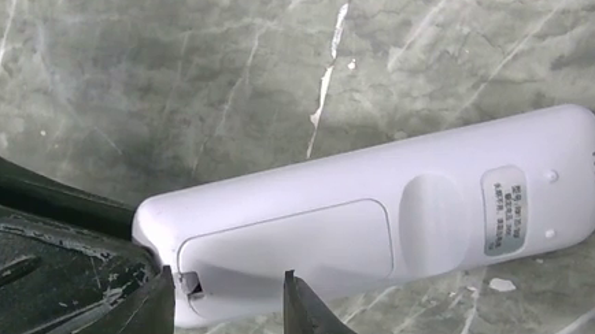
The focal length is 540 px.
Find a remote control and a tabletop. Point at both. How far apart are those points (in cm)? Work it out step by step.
Remote control: pixel (373, 230), depth ≈ 15.0 cm
Tabletop: pixel (209, 18), depth ≈ 22.2 cm
Offset across the image ≈ 10.0 cm
Depth offset = 22.2 − 15.0 = 7.2 cm
Total distance = √(offset across the image² + depth offset²) = √(10.0² + 7.2²) = 12.3 cm
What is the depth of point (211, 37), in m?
0.224
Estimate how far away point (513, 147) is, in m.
0.148
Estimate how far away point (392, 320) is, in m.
0.219
